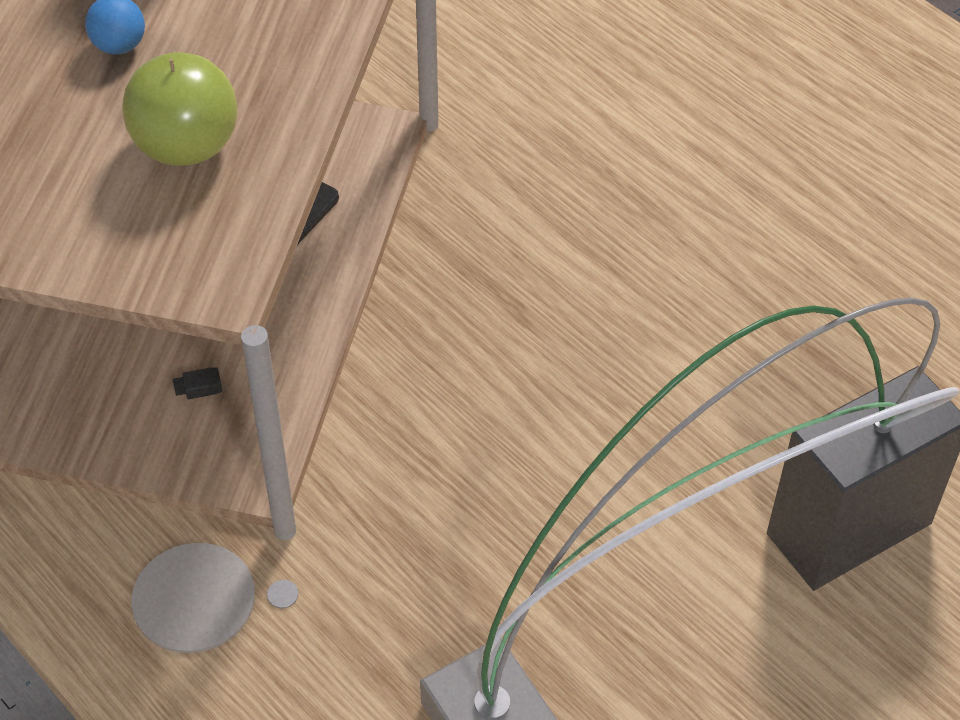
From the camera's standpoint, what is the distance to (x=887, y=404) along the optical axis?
1149 mm

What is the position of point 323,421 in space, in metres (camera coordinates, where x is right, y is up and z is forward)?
(-0.124, -0.049, 1.413)

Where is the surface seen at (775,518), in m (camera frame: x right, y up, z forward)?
(0.219, -0.118, 1.326)

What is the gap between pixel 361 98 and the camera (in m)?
1.631

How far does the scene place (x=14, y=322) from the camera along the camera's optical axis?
4.777 ft

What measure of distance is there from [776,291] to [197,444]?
49.6 cm

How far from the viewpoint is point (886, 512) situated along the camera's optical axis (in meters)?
1.287

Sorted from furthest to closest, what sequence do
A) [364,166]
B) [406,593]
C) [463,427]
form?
[364,166] → [463,427] → [406,593]

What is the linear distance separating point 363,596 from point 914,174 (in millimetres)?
634

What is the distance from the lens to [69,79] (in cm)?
130.2

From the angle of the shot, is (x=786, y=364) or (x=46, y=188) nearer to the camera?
(x=46, y=188)

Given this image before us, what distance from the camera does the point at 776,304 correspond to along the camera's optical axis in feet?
4.882

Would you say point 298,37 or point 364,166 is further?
point 364,166

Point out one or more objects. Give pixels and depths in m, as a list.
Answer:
- plug [198, 383]: 1.402 m
- coin [282, 594]: 1.318 m

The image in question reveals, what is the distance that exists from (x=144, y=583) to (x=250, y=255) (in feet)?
0.919

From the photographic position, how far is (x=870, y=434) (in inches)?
48.86

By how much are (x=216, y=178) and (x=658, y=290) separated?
0.424 metres

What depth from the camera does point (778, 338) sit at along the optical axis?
146.7 centimetres
